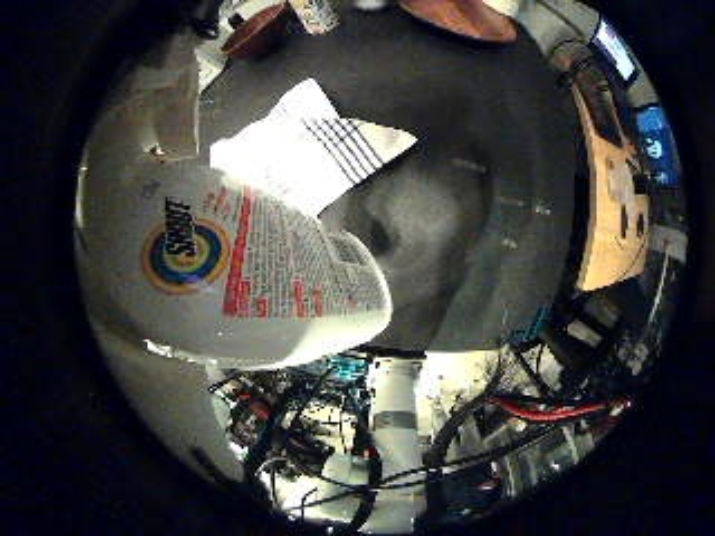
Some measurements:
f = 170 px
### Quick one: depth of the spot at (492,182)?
Approx. 21.8 centimetres.

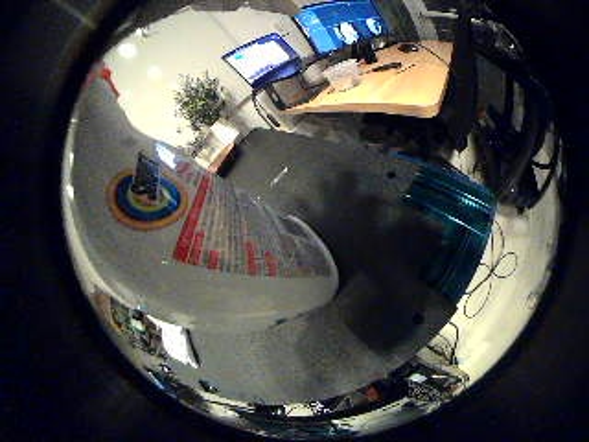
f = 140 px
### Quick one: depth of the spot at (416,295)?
Approx. 6.6 centimetres.

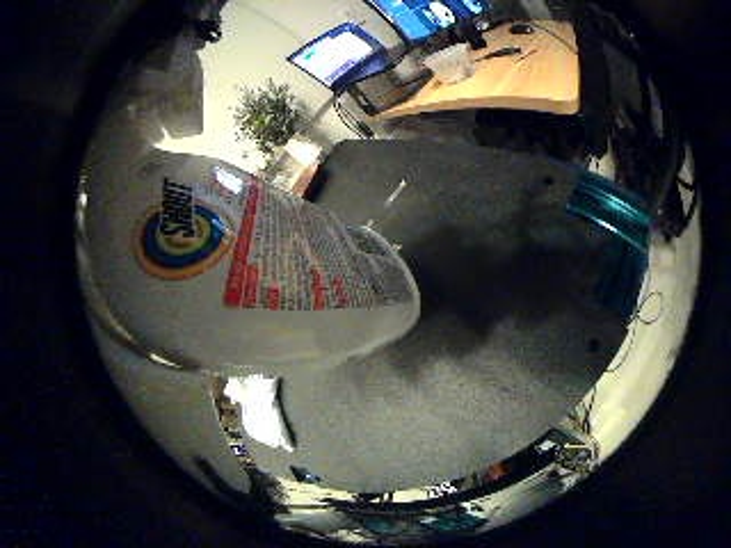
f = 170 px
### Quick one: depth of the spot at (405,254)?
Approx. 18.0 centimetres.

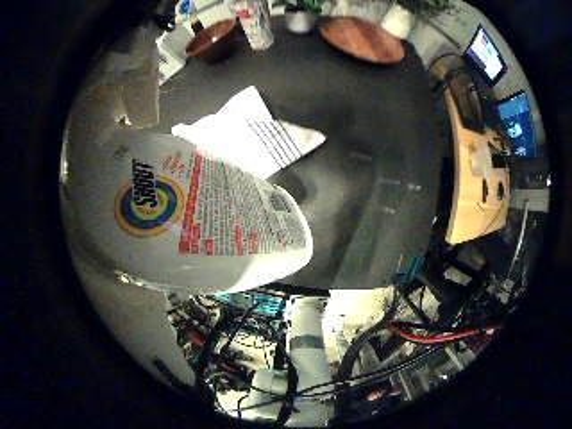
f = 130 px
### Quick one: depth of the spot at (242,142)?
Approx. 24.6 centimetres.

